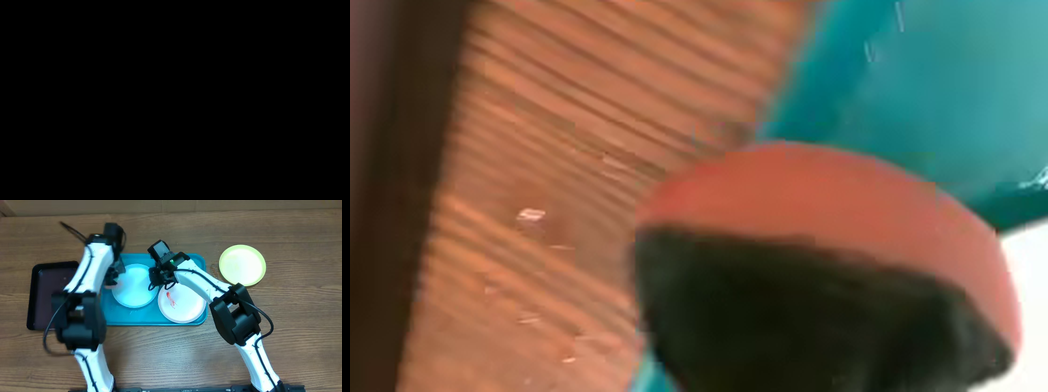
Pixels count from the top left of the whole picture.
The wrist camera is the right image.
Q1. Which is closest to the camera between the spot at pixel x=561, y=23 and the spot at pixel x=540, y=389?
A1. spot at pixel x=561, y=23

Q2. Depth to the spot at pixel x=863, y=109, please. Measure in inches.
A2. 5.5

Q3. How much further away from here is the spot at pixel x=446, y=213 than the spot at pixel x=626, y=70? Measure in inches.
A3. 1.2

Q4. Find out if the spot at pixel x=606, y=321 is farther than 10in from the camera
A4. nope

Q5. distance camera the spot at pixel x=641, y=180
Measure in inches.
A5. 6.6

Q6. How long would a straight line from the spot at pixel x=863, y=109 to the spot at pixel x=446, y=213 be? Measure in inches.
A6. 5.1

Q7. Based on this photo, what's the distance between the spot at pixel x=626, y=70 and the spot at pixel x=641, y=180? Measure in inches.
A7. 1.2

